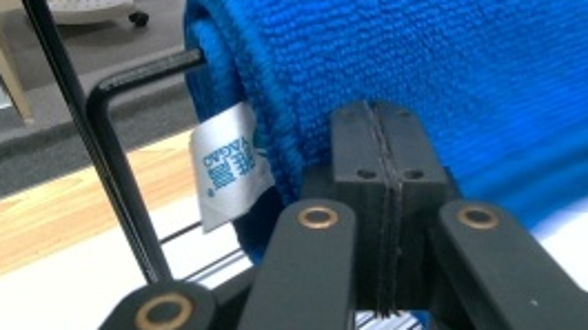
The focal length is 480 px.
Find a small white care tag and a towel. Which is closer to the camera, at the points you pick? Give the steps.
Small white care tag: at (227, 165), depth ≈ 9.4 cm
Towel: at (515, 36), depth ≈ 13.3 cm
Depths: 9.4 < 13.3
Answer: small white care tag
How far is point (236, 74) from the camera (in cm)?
9.9
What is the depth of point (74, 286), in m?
0.333
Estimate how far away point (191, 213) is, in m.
0.385
